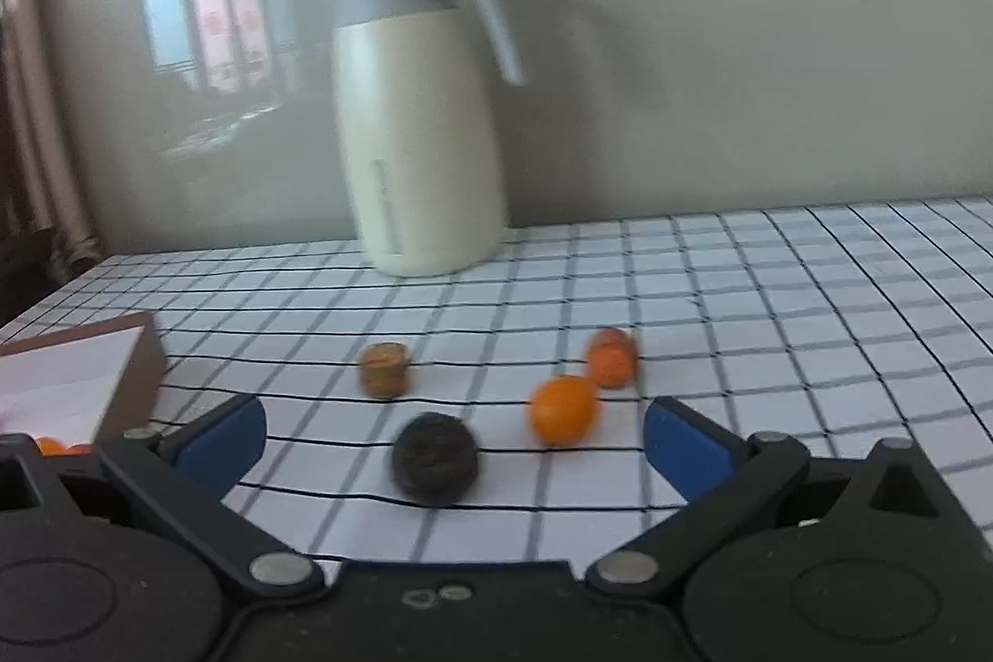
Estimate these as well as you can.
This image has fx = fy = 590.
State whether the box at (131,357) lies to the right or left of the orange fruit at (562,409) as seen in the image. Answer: left
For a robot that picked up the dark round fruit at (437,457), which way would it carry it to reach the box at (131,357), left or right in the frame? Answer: left
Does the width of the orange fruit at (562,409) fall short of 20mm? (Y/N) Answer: N
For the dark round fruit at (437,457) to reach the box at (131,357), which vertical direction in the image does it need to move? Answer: up
